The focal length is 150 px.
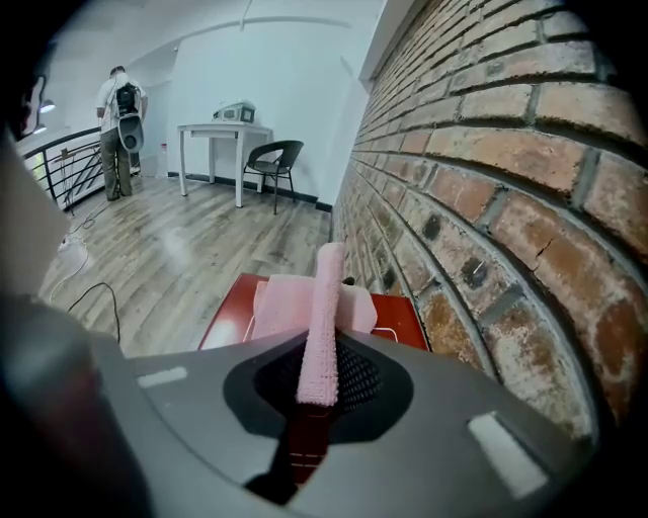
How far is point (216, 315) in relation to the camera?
110 millimetres

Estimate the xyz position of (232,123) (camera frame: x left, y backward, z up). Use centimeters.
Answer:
(73.4, -91.2, 106.7)

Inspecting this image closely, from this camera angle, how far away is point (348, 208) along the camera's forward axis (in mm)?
803

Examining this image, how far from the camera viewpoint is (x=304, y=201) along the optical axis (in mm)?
1859

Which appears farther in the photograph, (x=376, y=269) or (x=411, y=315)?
(x=376, y=269)

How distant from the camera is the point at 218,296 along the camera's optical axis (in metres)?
0.64

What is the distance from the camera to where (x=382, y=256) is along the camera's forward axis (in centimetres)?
30.6

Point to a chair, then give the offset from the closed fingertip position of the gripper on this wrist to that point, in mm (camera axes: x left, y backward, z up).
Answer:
(273, 156), offset (548, -1426, 1177)

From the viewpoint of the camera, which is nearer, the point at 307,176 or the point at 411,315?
the point at 411,315

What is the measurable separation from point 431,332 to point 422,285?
5.9 centimetres

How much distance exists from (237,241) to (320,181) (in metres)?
1.18

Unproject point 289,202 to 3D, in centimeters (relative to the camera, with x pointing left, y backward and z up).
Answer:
(39.2, -172.2, 60.7)

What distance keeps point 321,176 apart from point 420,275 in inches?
68.56

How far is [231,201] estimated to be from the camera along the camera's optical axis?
1.44m

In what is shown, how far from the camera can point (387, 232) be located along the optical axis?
0.31 m

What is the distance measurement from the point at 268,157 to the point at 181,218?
1126 mm

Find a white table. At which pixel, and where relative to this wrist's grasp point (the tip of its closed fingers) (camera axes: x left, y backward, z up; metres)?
[224,132], offset (0.847, -0.874, 1.120)

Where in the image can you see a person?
[108,110]

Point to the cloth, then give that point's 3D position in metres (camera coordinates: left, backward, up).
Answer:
(325, 299), at (-0.002, -0.101, -0.031)

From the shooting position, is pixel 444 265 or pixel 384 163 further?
pixel 384 163

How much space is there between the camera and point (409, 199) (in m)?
0.24
